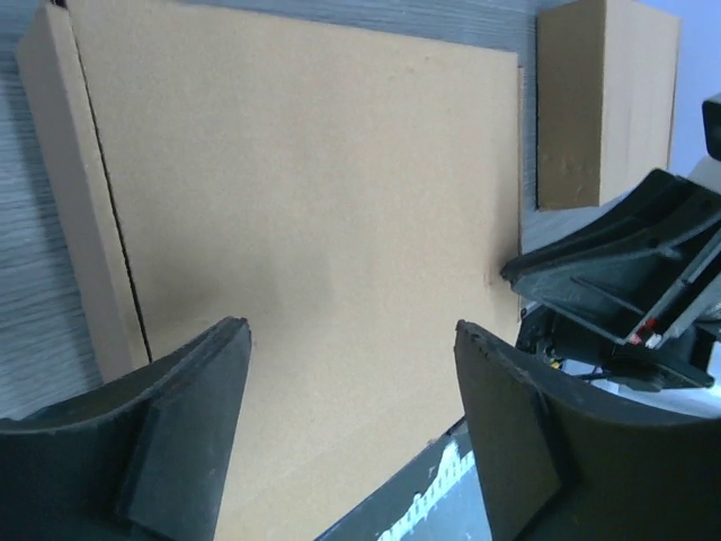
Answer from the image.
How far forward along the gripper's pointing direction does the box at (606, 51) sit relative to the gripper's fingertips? About 30.3 centimeters
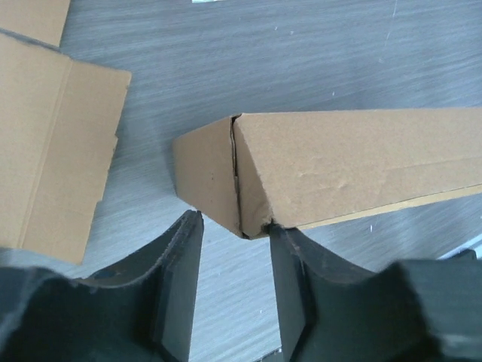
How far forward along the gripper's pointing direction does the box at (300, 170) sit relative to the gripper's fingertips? About 2.2 centimeters
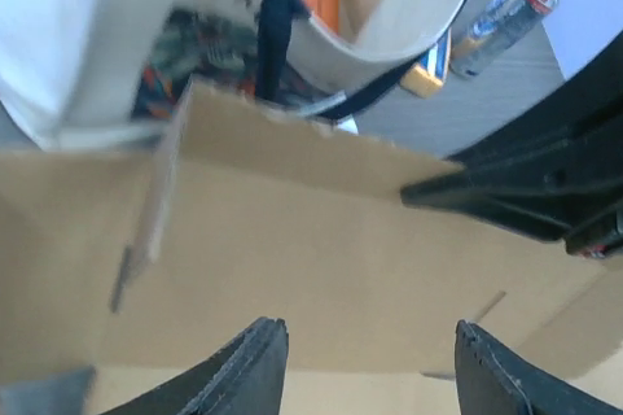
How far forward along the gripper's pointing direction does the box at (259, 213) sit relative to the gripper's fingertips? About 9.8 centimeters
